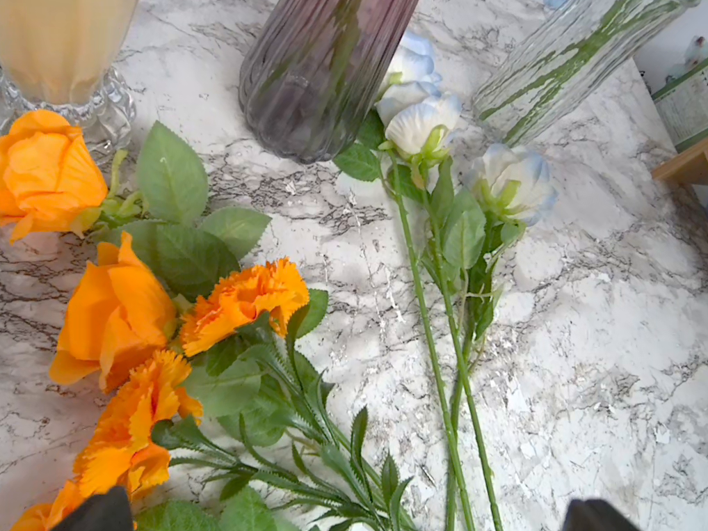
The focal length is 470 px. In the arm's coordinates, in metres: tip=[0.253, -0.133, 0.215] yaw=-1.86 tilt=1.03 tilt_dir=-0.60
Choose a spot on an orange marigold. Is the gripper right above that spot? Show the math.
Orange marigold: pixel (266, 287)
Where the gripper would land: (188, 518)
Gap right in the image ≈ 0.016 m
Gap up in the image ≈ 0.099 m
Image right, in the arm's axes = (cos(yaw), sin(yaw)) = (cos(-1.86), sin(-1.86)) = (-0.285, -0.958)
Image up, in the arm's axes = (-sin(yaw), cos(yaw)) = (0.958, -0.285)
Move = gap right × image right + gap up × image up = 0.016 × (-0.285, -0.958) + 0.099 × (0.958, -0.285) = (0.090, -0.044) m
Target = tip + move = (0.253, -0.133) + (0.090, -0.044) = (0.343, -0.177) m
Length of the move = √(0.090² + (-0.044)²) = 0.100 m
Lined up (within 0.02 m)? 0.100 ≥ 0.02, so no
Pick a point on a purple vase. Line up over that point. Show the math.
Purple vase: pixel (318, 61)
Where the gripper would land: (188, 518)
Gap right in the image ≈ 0.033 m
Gap up in the image ≈ 0.244 m
Image right, in the arm's axes = (cos(yaw), sin(yaw)) = (cos(-1.86), sin(-1.86)) = (-0.285, -0.958)
Image up, in the arm's axes = (-sin(yaw), cos(yaw)) = (0.958, -0.285)
Move = gap right × image right + gap up × image up = 0.033 × (-0.285, -0.958) + 0.244 × (0.958, -0.285) = (0.224, -0.101) m
Target = tip + move = (0.253, -0.133) + (0.224, -0.101) = (0.477, -0.234) m
Length of the move = √(0.224² + (-0.101)²) = 0.246 m
Lined up to begin with (within 0.02 m)? 0.246 ≥ 0.02, so no
